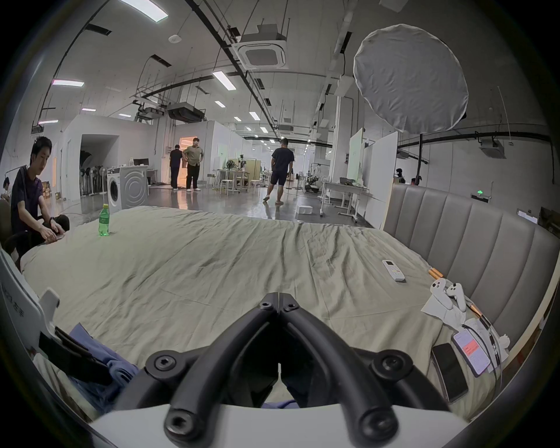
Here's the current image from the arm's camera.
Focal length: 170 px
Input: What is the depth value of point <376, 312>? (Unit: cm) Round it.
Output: 33 centimeters.
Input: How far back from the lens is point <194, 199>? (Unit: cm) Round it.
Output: 405 centimeters.
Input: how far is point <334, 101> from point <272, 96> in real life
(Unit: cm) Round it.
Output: 278 centimeters.
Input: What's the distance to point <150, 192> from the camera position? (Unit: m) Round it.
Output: 4.72 meters.
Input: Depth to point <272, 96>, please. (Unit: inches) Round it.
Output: 239 inches.
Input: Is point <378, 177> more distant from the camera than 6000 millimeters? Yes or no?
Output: No.
